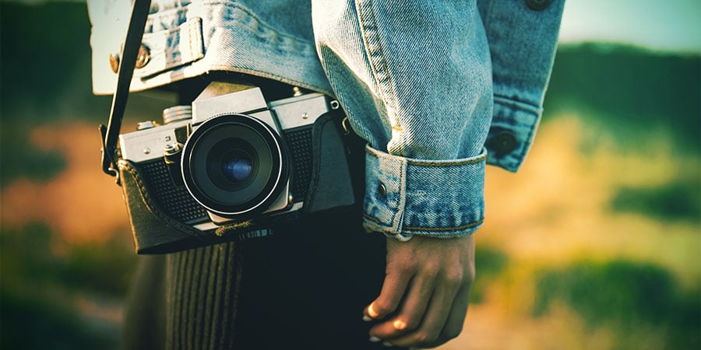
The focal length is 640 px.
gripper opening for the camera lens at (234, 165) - 0.066 metres.
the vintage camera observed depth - 0.426 metres.
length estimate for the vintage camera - 0.144 metres.
